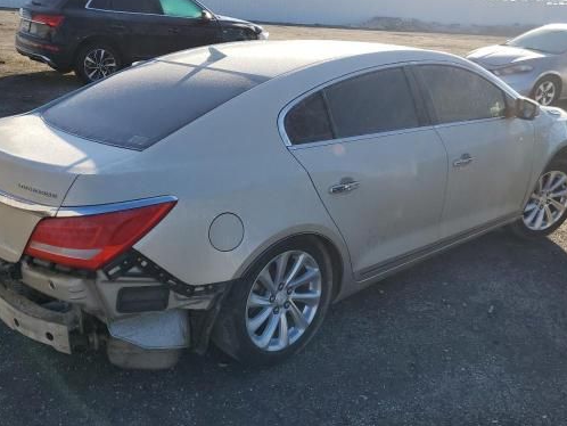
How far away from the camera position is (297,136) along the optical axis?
126 inches

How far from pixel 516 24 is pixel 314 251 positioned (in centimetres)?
4203

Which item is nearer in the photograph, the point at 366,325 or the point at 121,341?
the point at 121,341

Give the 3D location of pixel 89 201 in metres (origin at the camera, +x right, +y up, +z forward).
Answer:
(-0.80, 0.05, 2.52)

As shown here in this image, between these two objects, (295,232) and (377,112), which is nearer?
(295,232)

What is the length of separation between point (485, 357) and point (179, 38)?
30.2 feet

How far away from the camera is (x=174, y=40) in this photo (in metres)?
11.2

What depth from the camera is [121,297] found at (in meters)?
2.63

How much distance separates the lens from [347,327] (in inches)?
148

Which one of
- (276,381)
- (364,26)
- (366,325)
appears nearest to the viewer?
(276,381)

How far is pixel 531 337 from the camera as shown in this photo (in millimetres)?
3780

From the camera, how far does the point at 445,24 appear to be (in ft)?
132

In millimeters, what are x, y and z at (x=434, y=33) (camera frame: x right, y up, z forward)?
(8560, 10184, 34924)

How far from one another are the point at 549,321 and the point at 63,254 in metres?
3.02

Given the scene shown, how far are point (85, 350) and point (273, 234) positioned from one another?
1.02 m

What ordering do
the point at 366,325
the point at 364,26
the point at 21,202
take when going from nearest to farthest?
the point at 21,202
the point at 366,325
the point at 364,26

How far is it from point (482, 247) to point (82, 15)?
808cm

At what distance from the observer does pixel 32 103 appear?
9226 mm

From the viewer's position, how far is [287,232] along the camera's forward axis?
3.02 metres

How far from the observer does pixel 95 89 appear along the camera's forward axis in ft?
12.1

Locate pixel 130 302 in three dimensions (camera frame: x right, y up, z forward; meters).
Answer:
(-0.67, -0.39, 2.66)

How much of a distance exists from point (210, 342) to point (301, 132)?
3.96ft

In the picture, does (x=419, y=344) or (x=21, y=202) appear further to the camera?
(x=419, y=344)
